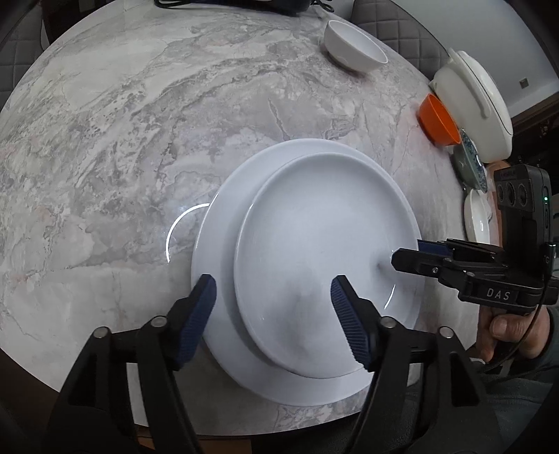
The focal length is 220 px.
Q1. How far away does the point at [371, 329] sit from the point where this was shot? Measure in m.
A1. 0.071 metres

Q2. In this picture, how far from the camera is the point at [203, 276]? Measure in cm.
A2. 11.3 centimetres

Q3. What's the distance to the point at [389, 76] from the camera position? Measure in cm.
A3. 31.7 centimetres

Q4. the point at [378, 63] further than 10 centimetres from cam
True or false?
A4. true

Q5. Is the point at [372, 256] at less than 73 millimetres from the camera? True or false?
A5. false

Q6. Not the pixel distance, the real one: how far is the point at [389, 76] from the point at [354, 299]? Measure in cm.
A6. 45.2 centimetres

